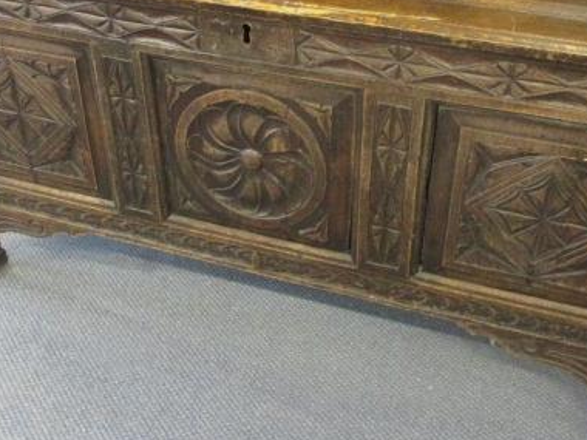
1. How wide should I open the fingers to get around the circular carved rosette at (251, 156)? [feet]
0.8
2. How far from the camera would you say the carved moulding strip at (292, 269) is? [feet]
6.4
